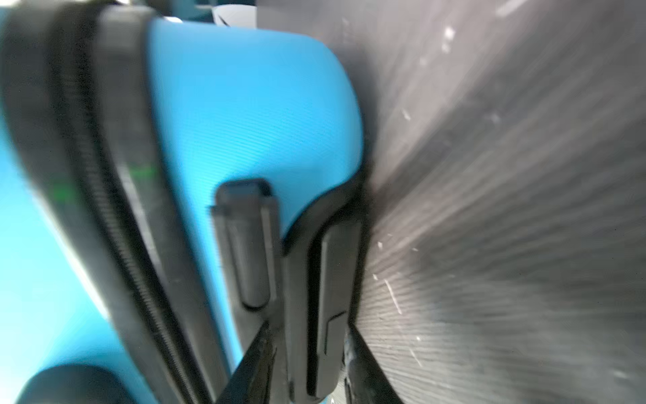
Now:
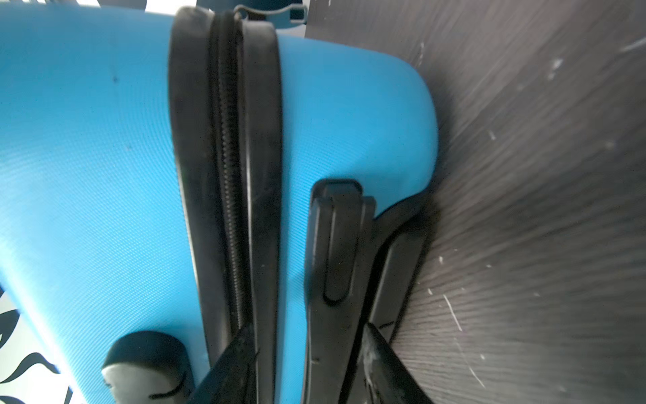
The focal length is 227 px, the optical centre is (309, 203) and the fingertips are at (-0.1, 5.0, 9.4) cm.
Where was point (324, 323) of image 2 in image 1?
[250, 330]
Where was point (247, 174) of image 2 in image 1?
[126, 188]
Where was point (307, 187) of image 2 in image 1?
[207, 192]
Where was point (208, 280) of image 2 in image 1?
[115, 305]
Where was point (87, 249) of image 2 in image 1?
out of view
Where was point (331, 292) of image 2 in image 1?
[250, 299]
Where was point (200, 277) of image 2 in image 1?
[104, 304]
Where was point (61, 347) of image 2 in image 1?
out of view
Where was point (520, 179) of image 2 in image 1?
[431, 161]
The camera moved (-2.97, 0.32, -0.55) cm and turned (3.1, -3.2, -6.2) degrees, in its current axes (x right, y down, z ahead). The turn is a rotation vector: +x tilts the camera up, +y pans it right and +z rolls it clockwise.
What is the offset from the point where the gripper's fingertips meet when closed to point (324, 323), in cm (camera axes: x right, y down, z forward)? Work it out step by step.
In image 1: (250, 330)
Lens distortion: small
With the camera's turn undone = (250, 330) rotated by (-3.1, 3.2, 6.2) degrees = (248, 338)
Shift in x = 248 - 324 = -76 px
Pixels from centre = 248 - 309 = -61 px
Depth = (focal length × move right - pixels from centre × move ahead) / shift = (227 × (-2.97) - (-61) × (-0.55)) / (-76) = (-674.19 - 33.55) / (-76) = -707.74 / (-76) = 9.3 cm
Right of the camera ≈ 0.6 cm
Down from the camera ≈ 4.6 cm
Offset = (right, down, depth) - fingertips = (0.6, 4.6, 9.3) - (-0.1, 5.0, 9.4) = (0.7, -0.4, -0.1) cm
Would closing now pinch that exact spot? yes
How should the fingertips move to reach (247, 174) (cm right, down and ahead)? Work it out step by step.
In image 1: (126, 188)
Lens distortion: small
With the camera's turn undone = (126, 188) rotated by (-3.1, 3.2, 6.2) degrees = (149, 183)
Shift in x = 149 - 247 = -98 px
Pixels from centre = 149 - 309 = -160 px
Depth = (focal length × move right - pixels from centre × move ahead) / shift = (227 × (-2.97) - (-160) × (-0.55)) / (-98) = (-674.19 - 88) / (-98) = -762.19 / (-98) = 7.8 cm
Right of the camera = (x - centre x) × depth / focal length = (247 - 309) × 7.8 / 227 = -2.1 cm
Down from the camera = (y - centre y) × depth / focal length = (174 - 203) × 7.8 / 227 = -1.0 cm
Offset = (right, down, depth) - fingertips = (-2.1, -1.0, 7.8) - (-0.1, 5.0, 9.4) = (-2.0, -6.0, -1.6) cm
Would closing now pinch that exact spot? no
